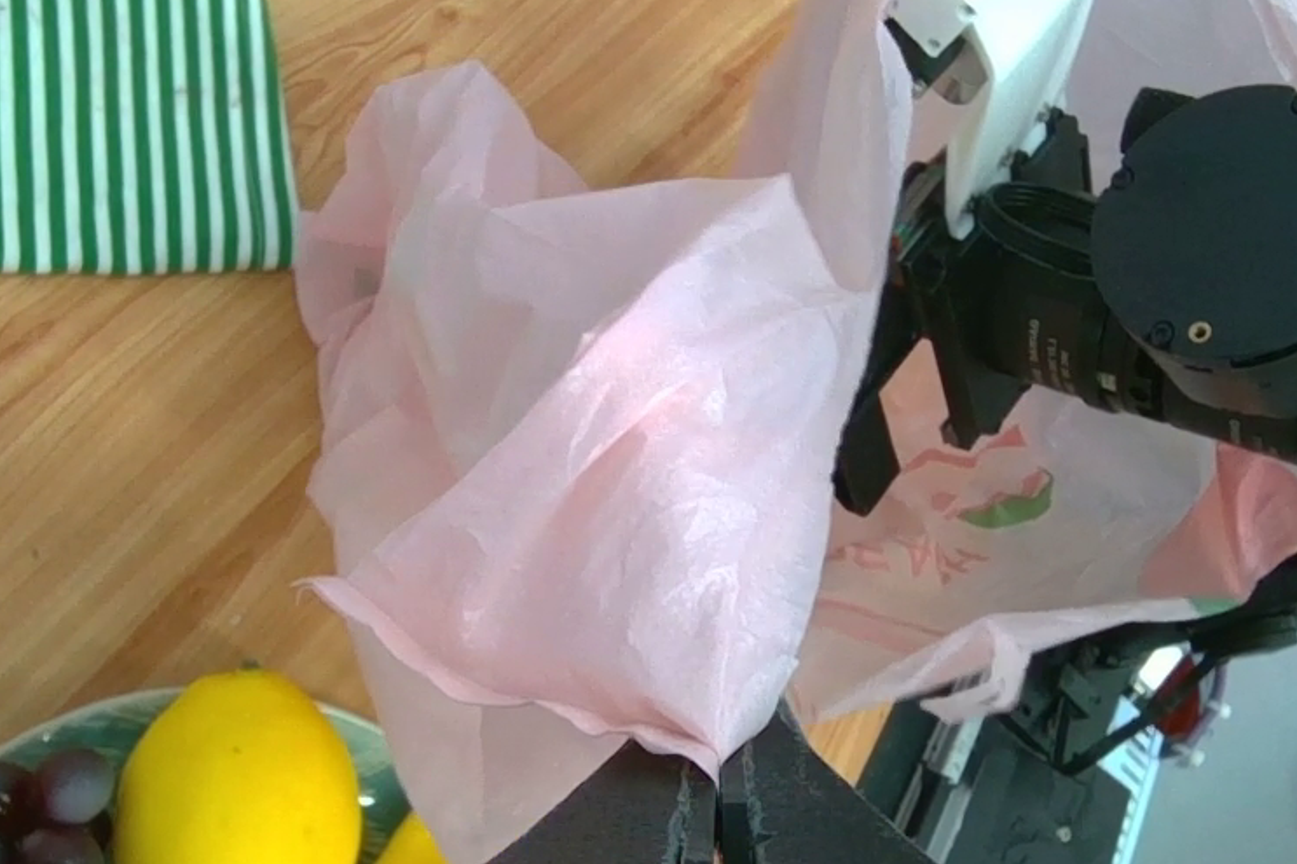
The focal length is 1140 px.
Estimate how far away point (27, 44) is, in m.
0.40
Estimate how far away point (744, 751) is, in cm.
11.2
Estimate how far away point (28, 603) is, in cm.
36.0
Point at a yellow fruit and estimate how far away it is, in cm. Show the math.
Pixel: (241, 788)
Opposite edges: (121, 772), (355, 775)
Size in the image = sqrt((355 - 121)^2 + (775 - 772)^2) = 234 px
True size: about 6.2 cm
Depth = focal length * true size / size in the image = 1140 * 6.2 / 234 = 30.2 cm
